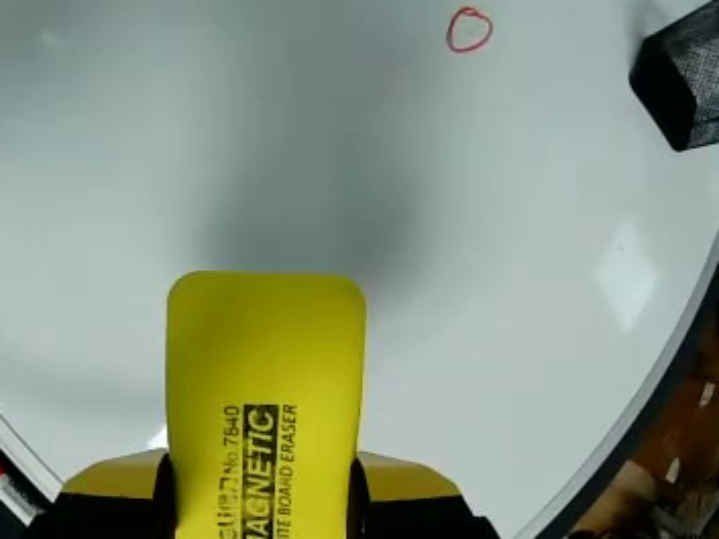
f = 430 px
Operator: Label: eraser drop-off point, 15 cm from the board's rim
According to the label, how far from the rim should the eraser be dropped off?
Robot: 15 cm
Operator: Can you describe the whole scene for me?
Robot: A yellow magnetic whiteboard eraser is at the bottom of the view, between the gripper's fingers, above a glossy white surface with a curved edge. A small red loop is drawn on the surface, and a black mesh holder sits at the upper right. Beyond the dark rim at the lower right there is a cluttered brownish area.
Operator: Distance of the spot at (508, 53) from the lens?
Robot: 8.8 in.
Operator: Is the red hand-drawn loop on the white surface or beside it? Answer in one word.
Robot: On
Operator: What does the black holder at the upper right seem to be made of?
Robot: Black metal mesh
